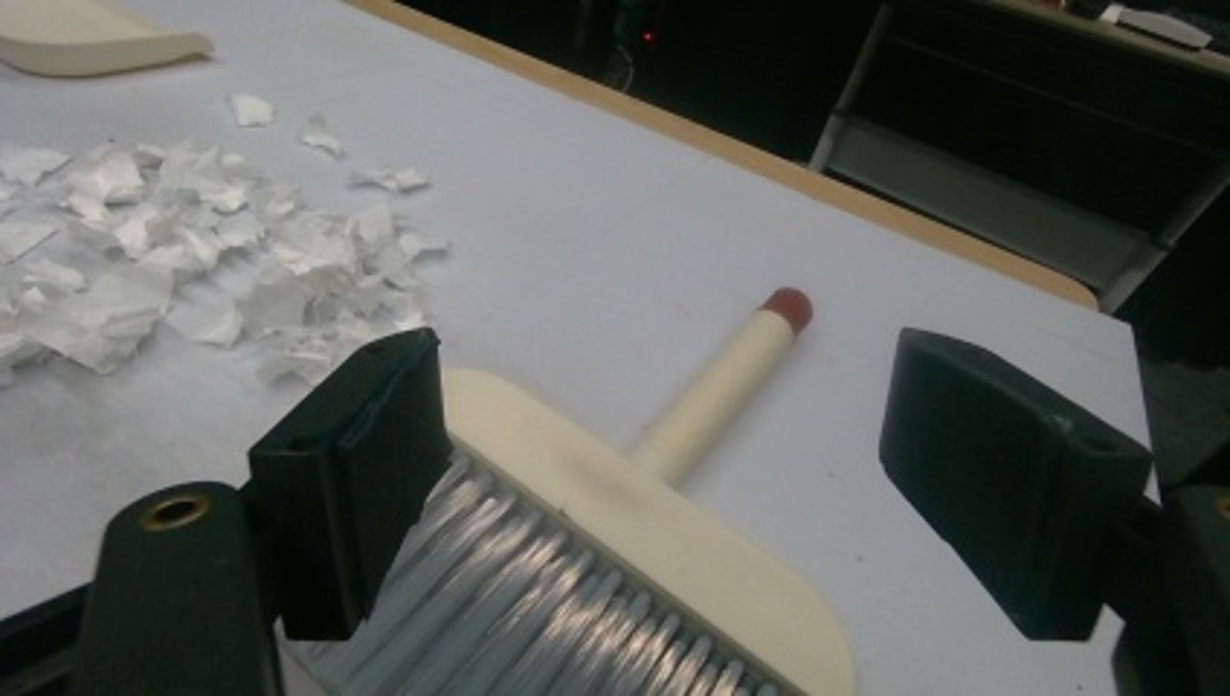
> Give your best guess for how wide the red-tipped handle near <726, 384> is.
About 2.2 cm
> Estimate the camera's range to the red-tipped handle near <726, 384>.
About 26.2 cm
